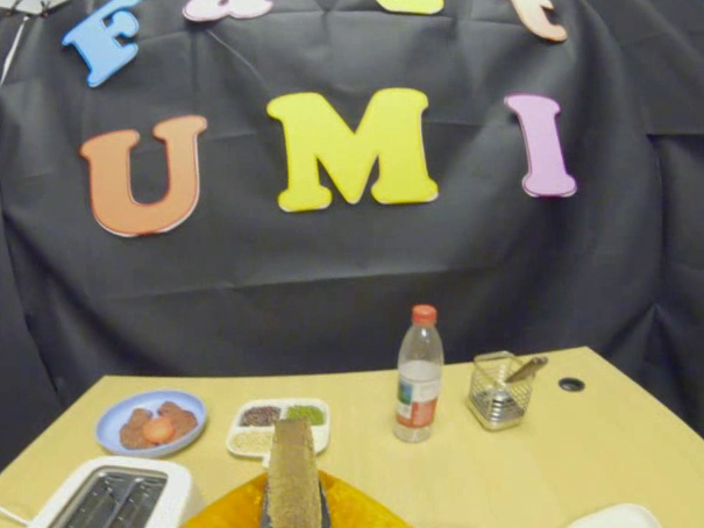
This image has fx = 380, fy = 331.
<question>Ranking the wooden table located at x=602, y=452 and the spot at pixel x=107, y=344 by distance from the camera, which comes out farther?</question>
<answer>spot at pixel x=107, y=344</answer>
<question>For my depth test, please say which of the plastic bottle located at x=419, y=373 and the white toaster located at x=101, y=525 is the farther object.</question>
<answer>plastic bottle</answer>
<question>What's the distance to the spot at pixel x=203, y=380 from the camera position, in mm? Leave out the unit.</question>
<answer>690</answer>
